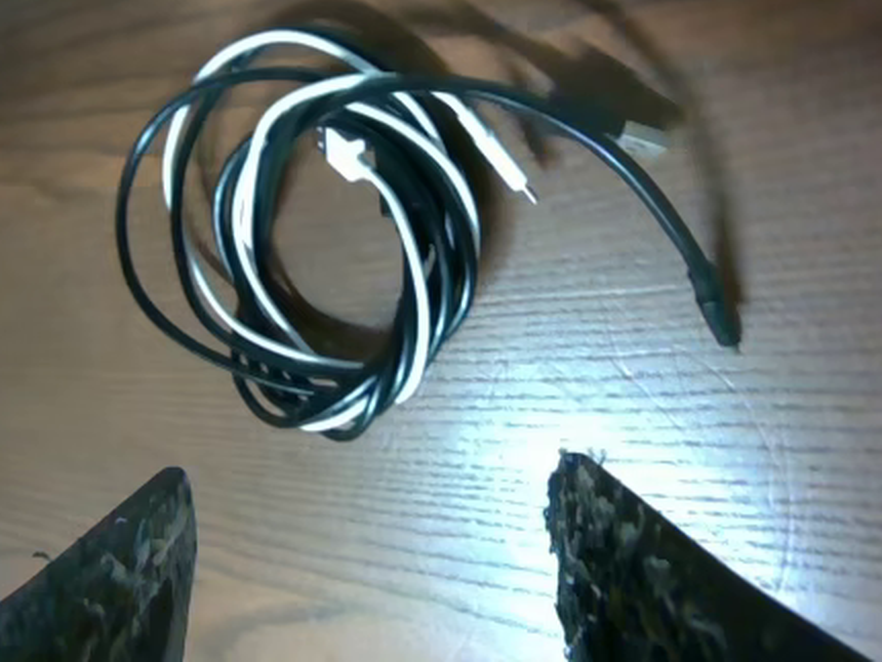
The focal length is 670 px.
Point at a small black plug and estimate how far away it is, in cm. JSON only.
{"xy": [720, 314], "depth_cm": 17.9}
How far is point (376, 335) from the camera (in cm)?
23.3
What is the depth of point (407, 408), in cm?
23.3
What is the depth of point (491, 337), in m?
0.21
